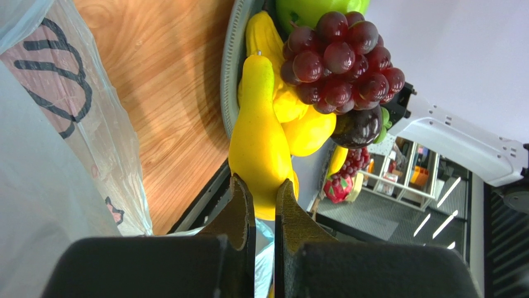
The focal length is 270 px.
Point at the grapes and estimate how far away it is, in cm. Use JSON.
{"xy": [339, 62], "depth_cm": 17.0}
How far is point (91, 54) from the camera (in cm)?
12.4
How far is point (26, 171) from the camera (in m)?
0.111
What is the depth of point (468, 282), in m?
0.031
